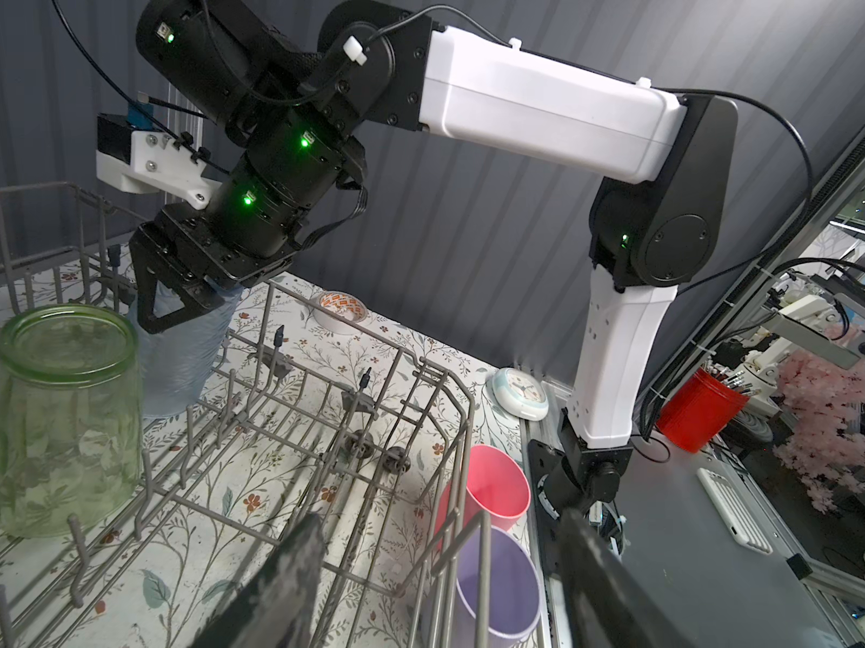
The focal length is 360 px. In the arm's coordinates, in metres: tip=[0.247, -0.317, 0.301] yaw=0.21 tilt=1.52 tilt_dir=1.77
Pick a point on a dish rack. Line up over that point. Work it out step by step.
Dish rack: pixel (62, 601)
Where the gripper would land: below the picture
Gap right in the picture ~ -0.185 m
Gap up in the picture ~ 0.079 m
Picture right, in the arm's axes = (cos(yaw), sin(yaw)) = (cos(0.21), sin(0.21)) = (0.978, 0.208)
Picture up, in the arm's axes = (-sin(yaw), cos(yaw)) = (-0.208, 0.978)
Move = gap right * picture right + gap up * picture up = -0.185 * (0.978, 0.208) + 0.079 * (-0.208, 0.978) = (-0.197, 0.039) m
Goal = tip + move = (0.247, -0.317) + (-0.197, 0.039) = (0.050, -0.278) m
Distance to move = sqrt((-0.197)**2 + 0.039**2) = 0.201 m
Already lined up (within 0.02 m)? 0.201 >= 0.02, so no
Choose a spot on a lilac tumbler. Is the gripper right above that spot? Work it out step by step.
Lilac tumbler: pixel (513, 574)
Where the gripper would land: below the picture
Gap right in the picture ~ 0.147 m
Gap up in the picture ~ 0.120 m
Picture right, in the arm's axes = (cos(yaw), sin(yaw)) = (cos(0.21), sin(0.21)) = (0.978, 0.208)
Picture up, in the arm's axes = (-sin(yaw), cos(yaw)) = (-0.208, 0.978)
Move = gap right * picture right + gap up * picture up = 0.147 * (0.978, 0.208) + 0.120 * (-0.208, 0.978) = (0.119, 0.148) m
Goal = tip + move = (0.247, -0.317) + (0.119, 0.148) = (0.366, -0.169) m
Distance to move = sqrt(0.119**2 + 0.148**2) = 0.190 m
Lined up (within 0.02 m)? 0.190 >= 0.02, so no
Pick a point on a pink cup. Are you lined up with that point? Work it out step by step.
Pink cup: pixel (499, 487)
Where the gripper would land: below the picture
Gap right in the picture ~ 0.156 m
Gap up in the picture ~ 0.217 m
Picture right, in the arm's axes = (cos(yaw), sin(yaw)) = (cos(0.21), sin(0.21)) = (0.978, 0.208)
Picture up, in the arm's axes = (-sin(yaw), cos(yaw)) = (-0.208, 0.978)
Move = gap right * picture right + gap up * picture up = 0.156 * (0.978, 0.208) + 0.217 * (-0.208, 0.978) = (0.107, 0.245) m
Goal = tip + move = (0.247, -0.317) + (0.107, 0.245) = (0.354, -0.072) m
Distance to move = sqrt(0.107**2 + 0.245**2) = 0.267 m
Lined up (within 0.02 m)? 0.267 >= 0.02, so no
